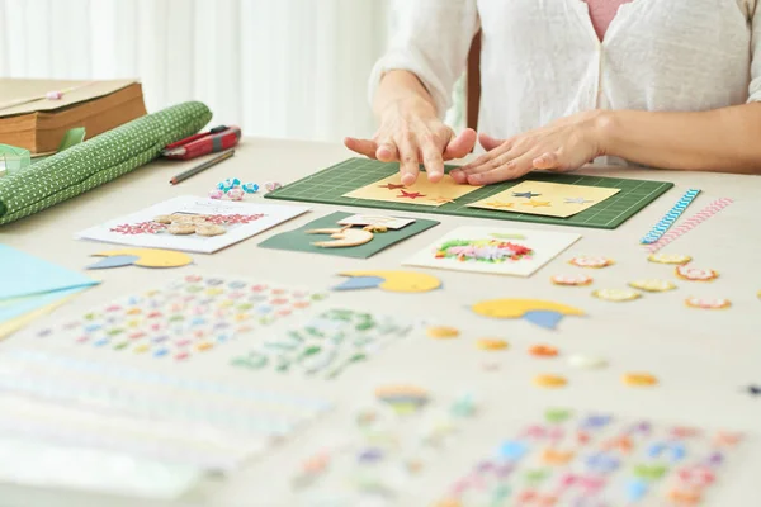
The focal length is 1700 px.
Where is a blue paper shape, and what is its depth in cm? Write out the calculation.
Position in the image: (114, 261)
Endpoints: (85, 268), (138, 257)
Apparent size = sqrt((138 - 85)**2 + (268 - 257)**2) = 54 px
Real size ~ 5.1 cm
Depth = focal length * real size / apparent size = 1700 * 5.1 / 54 = 160.6 cm
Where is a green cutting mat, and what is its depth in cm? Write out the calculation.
Position in the image: (381, 170)
Endpoints: (270, 193), (658, 197)
Apparent size = sqrt((658 - 270)**2 + (197 - 193)**2) = 388 px
Real size ~ 42.6 cm
Depth = focal length * real size / apparent size = 1700 * 42.6 / 388 = 186.6 cm
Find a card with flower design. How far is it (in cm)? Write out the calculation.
Position in the image: (193, 223)
Endpoints: (76, 236), (307, 211)
Apparent size = sqrt((307 - 76)**2 + (236 - 211)**2) = 232 px
Real size ~ 23.7 cm
Depth = focal length * real size / apparent size = 1700 * 23.7 / 232 = 173.7 cm
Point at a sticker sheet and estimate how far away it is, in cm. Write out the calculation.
Position in the image: (182, 317)
Endpoints: (39, 337), (324, 294)
Apparent size = sqrt((324 - 39)**2 + (337 - 294)**2) = 288 px
Real size ~ 24.6 cm
Depth = focal length * real size / apparent size = 1700 * 24.6 / 288 = 145.2 cm
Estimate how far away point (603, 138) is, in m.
1.976
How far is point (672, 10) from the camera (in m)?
2.082
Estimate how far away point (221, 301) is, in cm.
149.2
